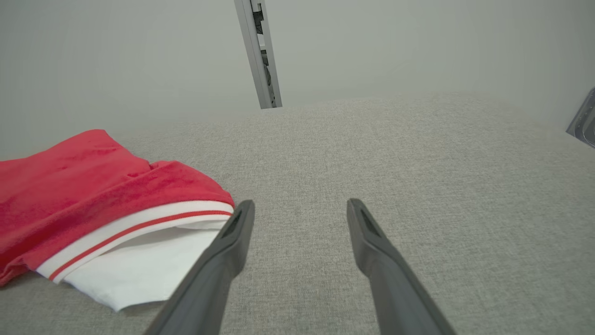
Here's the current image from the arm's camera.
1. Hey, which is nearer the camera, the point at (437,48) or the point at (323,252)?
The point at (323,252).
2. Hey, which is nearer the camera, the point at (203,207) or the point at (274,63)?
The point at (203,207).
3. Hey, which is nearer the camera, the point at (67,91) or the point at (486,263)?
The point at (486,263).
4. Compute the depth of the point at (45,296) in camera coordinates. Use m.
0.159 meters.
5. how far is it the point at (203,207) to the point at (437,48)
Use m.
0.709 meters.
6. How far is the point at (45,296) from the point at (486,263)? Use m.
0.312 meters.
